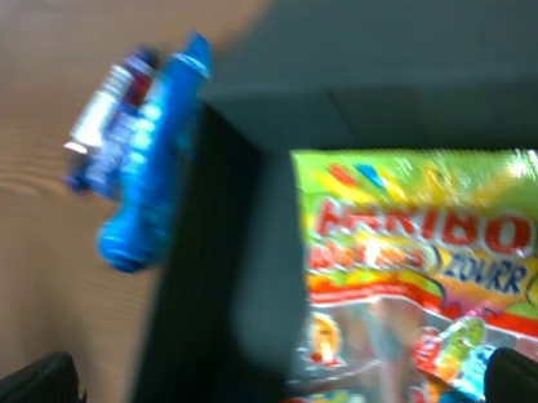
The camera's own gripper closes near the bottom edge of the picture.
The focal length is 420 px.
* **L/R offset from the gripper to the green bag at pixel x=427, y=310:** 76mm to the right.
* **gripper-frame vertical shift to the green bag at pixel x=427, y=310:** 52mm down.
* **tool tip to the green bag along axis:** 102mm.
